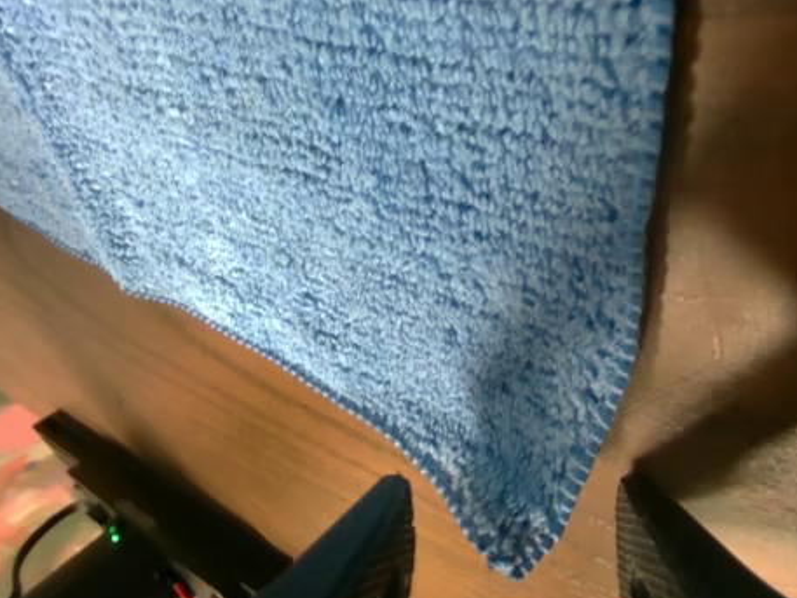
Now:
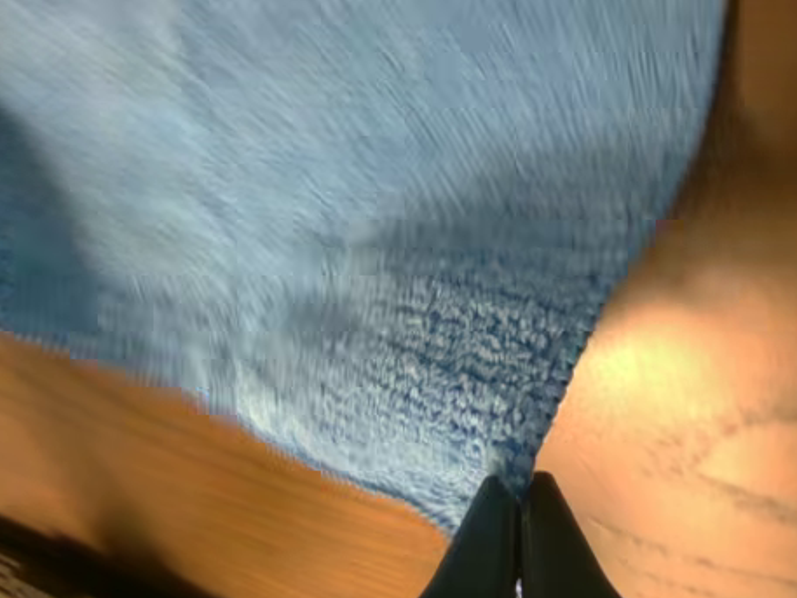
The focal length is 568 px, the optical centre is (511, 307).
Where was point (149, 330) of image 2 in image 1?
[72, 234]
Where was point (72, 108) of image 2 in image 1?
out of view
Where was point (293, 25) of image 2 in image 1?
out of view
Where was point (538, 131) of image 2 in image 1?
out of view
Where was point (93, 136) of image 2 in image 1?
out of view
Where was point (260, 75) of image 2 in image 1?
out of view
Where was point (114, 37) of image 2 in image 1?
out of view
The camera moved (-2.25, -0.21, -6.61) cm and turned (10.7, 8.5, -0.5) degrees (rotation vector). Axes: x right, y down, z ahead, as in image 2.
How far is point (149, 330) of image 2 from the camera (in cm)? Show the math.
Match in image 1: (72, 234)
Lens distortion: small
With the camera's turn undone = (72, 234) rotated by (-10.7, -8.5, 0.5) degrees = (-76, 333)
Shift in x = -76 - 149 = -225 px
Pixels from centre = -76 - 511 = -587 px
Depth = (focal length * move right - pixels from centre * move ahead) / shift = (568 * (-2.25) - (-587) * (-6.61)) / (-225) = (-1278 - 3880.07) / (-225) = -5158.07 / (-225) = 22.9 cm
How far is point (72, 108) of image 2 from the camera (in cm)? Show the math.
Match in image 1: out of view, so can't triangulate
Depth ≈ 19.3 cm
